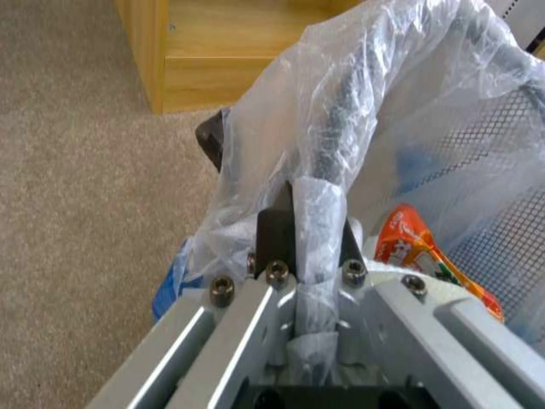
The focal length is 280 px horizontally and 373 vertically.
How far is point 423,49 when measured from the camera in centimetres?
14.8
